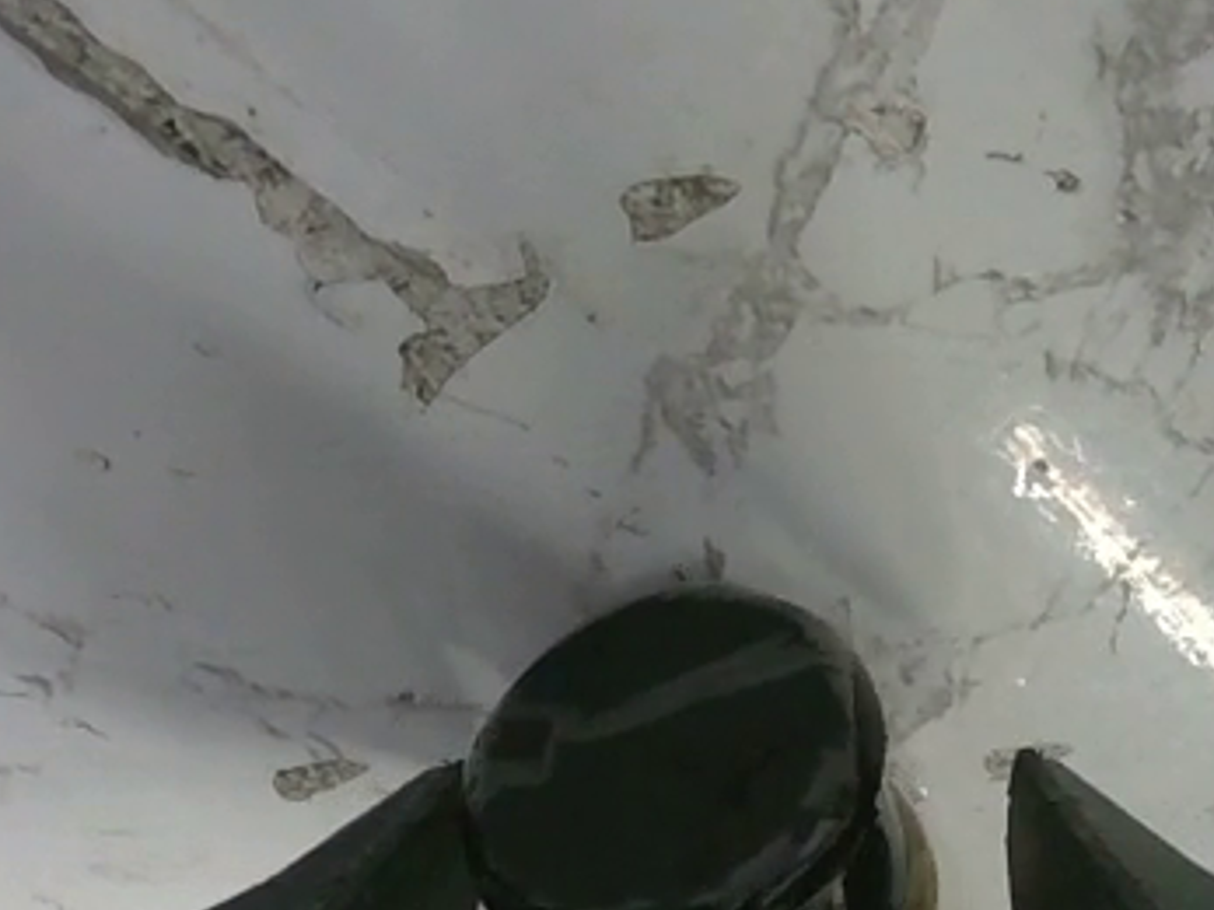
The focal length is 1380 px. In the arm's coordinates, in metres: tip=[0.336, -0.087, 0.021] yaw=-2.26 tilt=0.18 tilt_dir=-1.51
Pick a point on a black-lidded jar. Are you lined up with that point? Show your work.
Black-lidded jar: at (690, 834)
Where the gripper would land: (739, 785)
Gap right in the picture ≈ -0.006 m
Gap up in the picture ≈ 0.017 m (measured parallel to the ground, though from here the point appears below the landing spot)
Picture right, in the arm's axes = (cos(yaw), sin(yaw)) = (cos(-2.26), sin(-2.26)) = (-0.636, -0.772)
Picture up, in the arm's axes = (-sin(yaw), cos(yaw)) = (0.772, -0.636)
Move = gap right * picture right + gap up * picture up = -0.006 * (-0.636, -0.772) + 0.017 * (0.772, -0.636) = (0.017, -0.006) m
New position = tip + move = (0.336, -0.087) + (0.017, -0.006) = (0.353, -0.093) m
Length of the move = sqrt(0.017^2 + (-0.006)^2) = 0.018 m
Lined up (within 0.02 m)? 0.018 < 0.02, so yes
